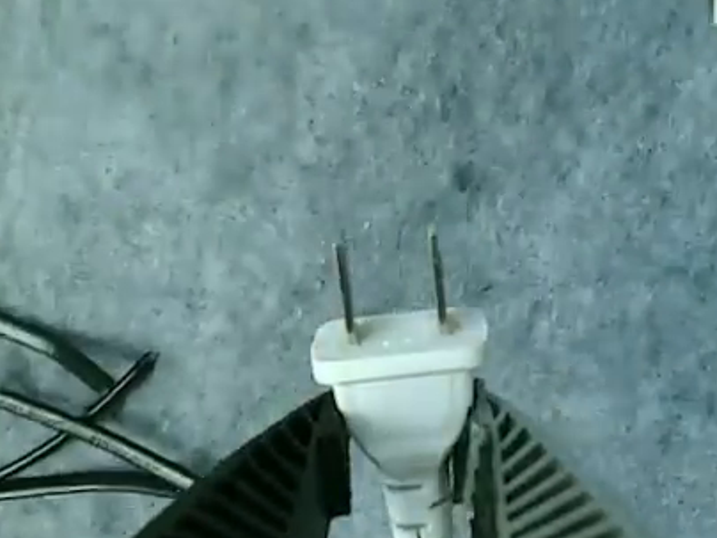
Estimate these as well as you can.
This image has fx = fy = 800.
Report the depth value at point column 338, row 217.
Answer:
Approx. 7.4 inches.
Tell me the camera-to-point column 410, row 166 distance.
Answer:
Approx. 7.1 inches.
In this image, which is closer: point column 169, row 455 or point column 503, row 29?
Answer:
Point column 503, row 29.
